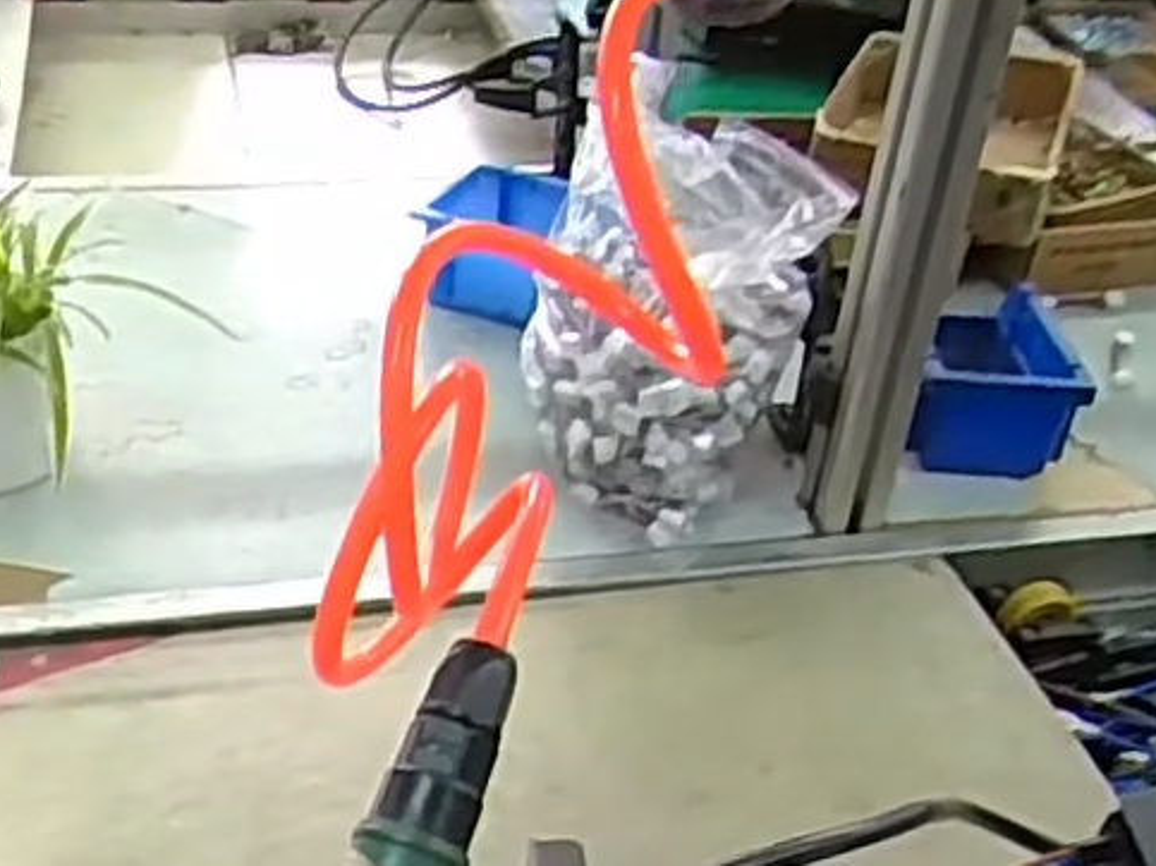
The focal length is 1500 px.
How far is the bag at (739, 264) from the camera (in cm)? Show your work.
Opposite edges: (743, 121), (584, 501)
Physical size: about 23.5 cm
Size in the image = sqrt((743 - 584)^2 + (501 - 121)^2) = 412 px
Distance from the camera = focal length * physical size / size in the image = 1500 * 23.5 / 412 = 85.6 cm
